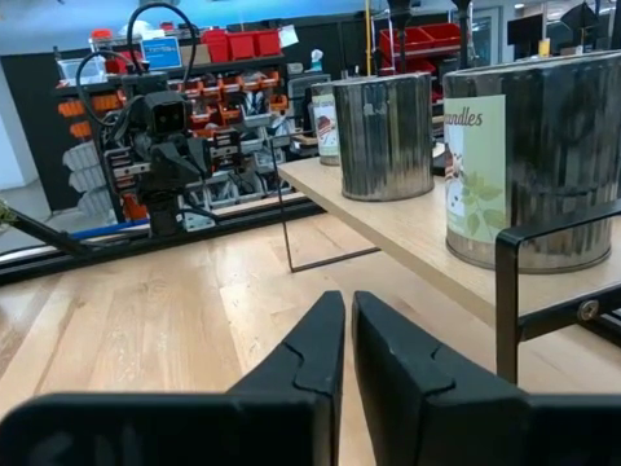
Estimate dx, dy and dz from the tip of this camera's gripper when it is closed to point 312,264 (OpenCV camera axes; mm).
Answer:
(-6, 26, 489)

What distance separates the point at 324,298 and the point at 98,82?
10.042 feet

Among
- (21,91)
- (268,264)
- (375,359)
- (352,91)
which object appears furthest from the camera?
(21,91)

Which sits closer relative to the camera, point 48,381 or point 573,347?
point 573,347

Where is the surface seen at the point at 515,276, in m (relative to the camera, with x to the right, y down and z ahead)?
(0.076, 0.016, 0.157)

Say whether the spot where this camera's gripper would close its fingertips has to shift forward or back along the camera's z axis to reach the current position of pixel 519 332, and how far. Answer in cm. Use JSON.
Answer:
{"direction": "forward", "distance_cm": 5.6}

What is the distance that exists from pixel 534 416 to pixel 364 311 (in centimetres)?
5.6

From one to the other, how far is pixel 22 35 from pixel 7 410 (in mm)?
4431

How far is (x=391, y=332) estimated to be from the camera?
0.080 meters

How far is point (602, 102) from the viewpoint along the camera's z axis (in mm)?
173

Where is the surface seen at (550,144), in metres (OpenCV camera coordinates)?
(0.100, -0.037, 0.176)

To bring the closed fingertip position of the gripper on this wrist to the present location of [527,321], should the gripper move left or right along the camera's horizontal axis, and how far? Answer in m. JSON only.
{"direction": "right", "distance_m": 0.077}

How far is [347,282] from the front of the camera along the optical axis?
0.535 m

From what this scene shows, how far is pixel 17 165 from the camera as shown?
384.3 cm

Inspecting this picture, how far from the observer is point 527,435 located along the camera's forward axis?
0.035 metres

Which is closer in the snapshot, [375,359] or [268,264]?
[375,359]

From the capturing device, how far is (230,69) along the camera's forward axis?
7.805 feet

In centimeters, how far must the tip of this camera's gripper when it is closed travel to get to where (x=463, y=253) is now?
12.4

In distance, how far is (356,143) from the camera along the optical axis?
321 mm

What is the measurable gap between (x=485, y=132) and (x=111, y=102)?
294.2 cm

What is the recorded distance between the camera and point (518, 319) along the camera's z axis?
16.6cm

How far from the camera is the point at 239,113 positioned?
246.6 centimetres

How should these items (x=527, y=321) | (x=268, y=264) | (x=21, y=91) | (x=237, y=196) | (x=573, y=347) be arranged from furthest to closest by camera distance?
(x=21, y=91) > (x=237, y=196) > (x=268, y=264) > (x=573, y=347) > (x=527, y=321)

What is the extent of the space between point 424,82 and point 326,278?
0.303 meters

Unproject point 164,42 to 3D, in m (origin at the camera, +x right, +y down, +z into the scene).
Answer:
(-0.819, -1.074, 2.331)

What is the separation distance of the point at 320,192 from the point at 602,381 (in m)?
0.272

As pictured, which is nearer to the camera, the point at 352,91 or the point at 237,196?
the point at 352,91
